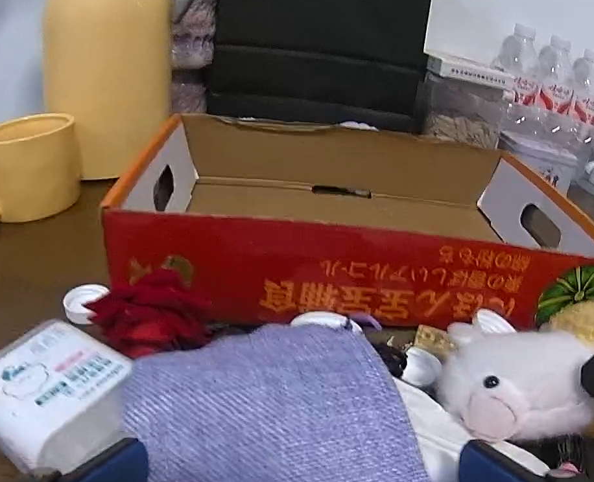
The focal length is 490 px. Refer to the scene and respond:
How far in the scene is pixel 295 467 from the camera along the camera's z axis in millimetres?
140

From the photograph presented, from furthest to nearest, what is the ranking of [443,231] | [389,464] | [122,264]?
1. [443,231]
2. [122,264]
3. [389,464]

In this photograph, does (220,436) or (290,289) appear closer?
(220,436)

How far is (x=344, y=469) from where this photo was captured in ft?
0.46

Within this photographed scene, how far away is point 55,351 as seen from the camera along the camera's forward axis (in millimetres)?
180

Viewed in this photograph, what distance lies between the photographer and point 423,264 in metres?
0.26

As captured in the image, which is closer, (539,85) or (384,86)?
(384,86)

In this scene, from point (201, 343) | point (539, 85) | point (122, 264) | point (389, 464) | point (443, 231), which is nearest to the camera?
point (389, 464)

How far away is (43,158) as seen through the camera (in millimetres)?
366

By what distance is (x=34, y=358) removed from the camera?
0.17 metres

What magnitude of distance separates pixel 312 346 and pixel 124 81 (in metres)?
0.36

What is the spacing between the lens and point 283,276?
25.8 cm

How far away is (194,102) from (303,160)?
229 mm

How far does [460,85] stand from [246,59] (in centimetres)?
26.2

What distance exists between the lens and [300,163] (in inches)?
18.30

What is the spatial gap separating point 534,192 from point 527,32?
13.97 inches

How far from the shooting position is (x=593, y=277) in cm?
26.5

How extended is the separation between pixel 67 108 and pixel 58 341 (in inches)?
12.71

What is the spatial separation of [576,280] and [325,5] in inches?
17.28

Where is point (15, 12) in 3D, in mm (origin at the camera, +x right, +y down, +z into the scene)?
(-450, -397, 628)

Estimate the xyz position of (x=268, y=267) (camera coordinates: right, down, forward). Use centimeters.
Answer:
(-1.5, 1.4, 25.5)

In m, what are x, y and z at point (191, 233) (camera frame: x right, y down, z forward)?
(-0.054, -0.005, 0.243)
